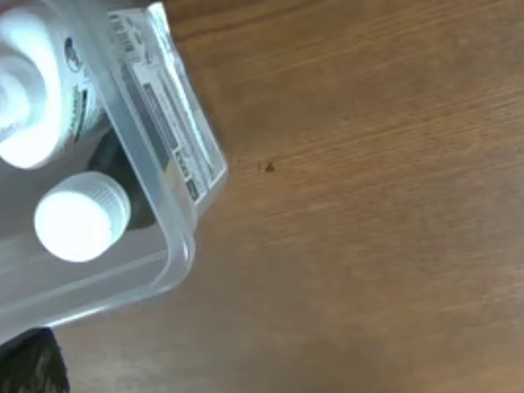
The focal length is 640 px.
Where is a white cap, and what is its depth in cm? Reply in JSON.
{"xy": [81, 219], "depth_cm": 23.2}
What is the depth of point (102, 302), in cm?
26.1
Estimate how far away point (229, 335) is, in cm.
37.2
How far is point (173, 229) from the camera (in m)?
0.246
